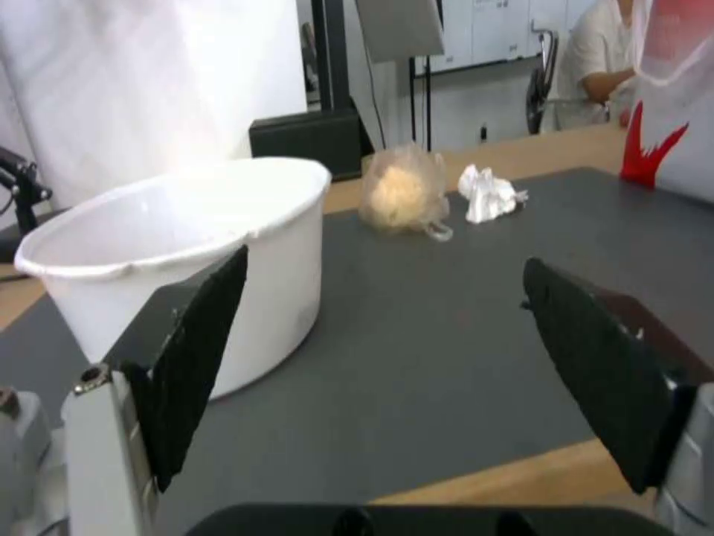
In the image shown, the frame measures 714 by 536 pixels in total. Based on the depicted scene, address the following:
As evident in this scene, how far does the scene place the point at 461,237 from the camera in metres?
0.423

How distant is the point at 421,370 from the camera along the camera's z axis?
255 millimetres

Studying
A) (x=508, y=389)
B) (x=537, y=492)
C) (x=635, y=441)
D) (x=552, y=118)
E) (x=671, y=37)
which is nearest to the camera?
(x=635, y=441)

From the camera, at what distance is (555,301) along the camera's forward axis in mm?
104

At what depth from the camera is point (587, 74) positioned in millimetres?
2043

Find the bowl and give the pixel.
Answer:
[187, 246]

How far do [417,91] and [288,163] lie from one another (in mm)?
2725

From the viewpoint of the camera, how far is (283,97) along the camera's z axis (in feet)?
2.511

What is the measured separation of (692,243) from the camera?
34.9 centimetres

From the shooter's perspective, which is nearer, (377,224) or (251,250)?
(251,250)

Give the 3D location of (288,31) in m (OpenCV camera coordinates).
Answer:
(-0.138, -0.363, 0.730)

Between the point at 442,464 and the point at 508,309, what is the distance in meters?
0.141

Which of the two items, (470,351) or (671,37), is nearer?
(470,351)

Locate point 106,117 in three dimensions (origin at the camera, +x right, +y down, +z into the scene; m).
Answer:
(-0.515, -0.236, 0.739)

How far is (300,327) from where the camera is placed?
282 mm

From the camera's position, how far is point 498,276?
13.53 inches

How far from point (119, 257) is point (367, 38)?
1.989m

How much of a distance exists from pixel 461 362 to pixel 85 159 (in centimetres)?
85.0
